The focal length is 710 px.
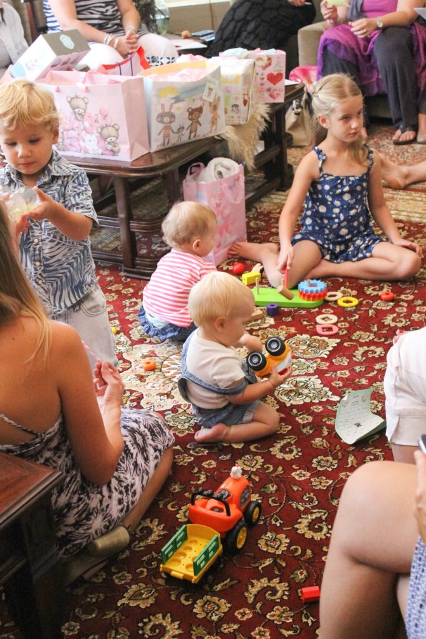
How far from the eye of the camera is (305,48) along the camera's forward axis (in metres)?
4.21

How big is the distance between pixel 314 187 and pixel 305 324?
601 mm

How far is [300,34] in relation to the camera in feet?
13.7

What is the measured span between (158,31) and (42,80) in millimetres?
1731

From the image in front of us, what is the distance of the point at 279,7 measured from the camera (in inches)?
167

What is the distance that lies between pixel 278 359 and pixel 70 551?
824 millimetres

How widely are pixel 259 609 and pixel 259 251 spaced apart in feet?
5.36

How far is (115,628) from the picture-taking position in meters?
1.32

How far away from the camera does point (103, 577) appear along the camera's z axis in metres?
1.44

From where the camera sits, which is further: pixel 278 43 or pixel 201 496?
pixel 278 43

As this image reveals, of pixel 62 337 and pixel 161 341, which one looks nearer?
pixel 62 337

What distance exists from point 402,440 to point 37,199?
1.01 m

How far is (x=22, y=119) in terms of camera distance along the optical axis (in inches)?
67.4

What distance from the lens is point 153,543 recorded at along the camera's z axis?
4.97ft

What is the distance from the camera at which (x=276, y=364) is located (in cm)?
198

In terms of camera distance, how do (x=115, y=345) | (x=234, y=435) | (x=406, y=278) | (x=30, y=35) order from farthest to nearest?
1. (x=30, y=35)
2. (x=406, y=278)
3. (x=115, y=345)
4. (x=234, y=435)

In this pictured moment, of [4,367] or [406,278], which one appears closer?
[4,367]

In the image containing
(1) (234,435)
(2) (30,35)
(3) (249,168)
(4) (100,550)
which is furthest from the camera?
(2) (30,35)

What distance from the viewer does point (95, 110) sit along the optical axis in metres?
2.51

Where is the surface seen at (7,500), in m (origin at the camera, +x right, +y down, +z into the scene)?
(-0.29, 0.25, 1.00)

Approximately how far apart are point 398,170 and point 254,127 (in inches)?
29.0

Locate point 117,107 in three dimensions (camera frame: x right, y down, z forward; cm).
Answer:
(-33, -74, 247)

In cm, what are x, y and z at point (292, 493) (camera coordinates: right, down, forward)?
(18, 40, 162)
